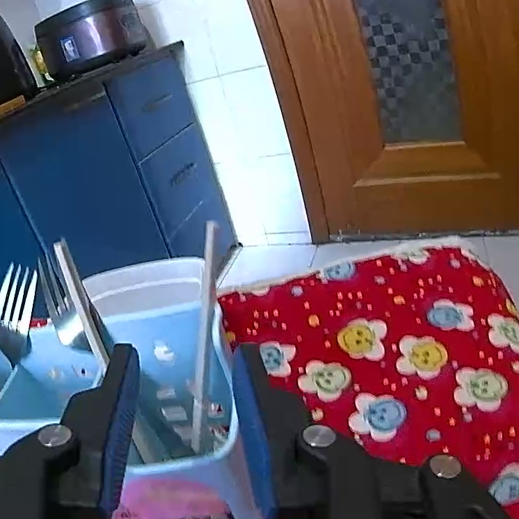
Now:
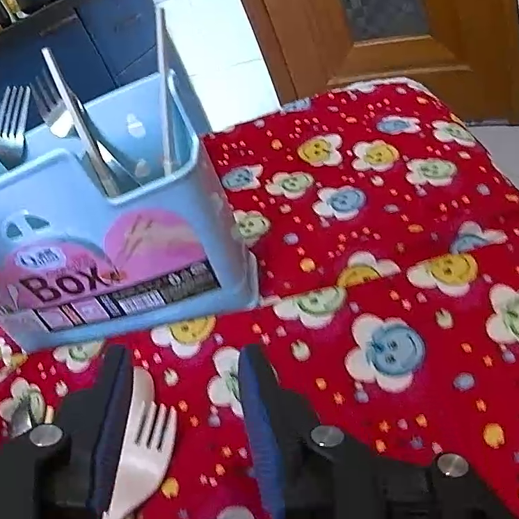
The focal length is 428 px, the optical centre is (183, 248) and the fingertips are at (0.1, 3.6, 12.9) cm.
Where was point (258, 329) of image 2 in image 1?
out of view
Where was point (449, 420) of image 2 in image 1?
out of view
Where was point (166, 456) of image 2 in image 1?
out of view
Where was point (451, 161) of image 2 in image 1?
[503, 376]
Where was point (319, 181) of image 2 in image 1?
[358, 382]
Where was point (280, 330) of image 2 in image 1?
out of view
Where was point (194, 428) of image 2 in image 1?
out of view
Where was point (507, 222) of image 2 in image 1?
out of view
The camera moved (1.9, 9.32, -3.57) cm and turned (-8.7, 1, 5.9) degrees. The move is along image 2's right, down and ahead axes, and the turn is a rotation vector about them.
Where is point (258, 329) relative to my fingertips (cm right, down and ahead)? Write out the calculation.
Match in image 1: out of view, so can't triangulate
Depth by eye ≈ 22.5 cm
Right of the camera ≈ 4.1 cm
Down from the camera ≈ 4.4 cm
From the fingertips = (right, down, depth) − fingertips = (4.1, 4.4, 22.5) − (0.1, 3.6, 12.9) = (4.0, 0.8, 9.6) cm
Between the fingers? no
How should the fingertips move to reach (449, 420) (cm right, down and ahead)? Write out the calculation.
Match in image 1: out of view, so can't triangulate
Depth by eye ≈ 14.5 cm
Right of the camera ≈ 11.3 cm
Down from the camera ≈ 7.3 cm
From the fingertips = (right, down, depth) − fingertips = (11.3, 7.3, 14.5) − (0.1, 3.6, 12.9) = (11.2, 3.7, 1.6) cm
Between the fingers? no
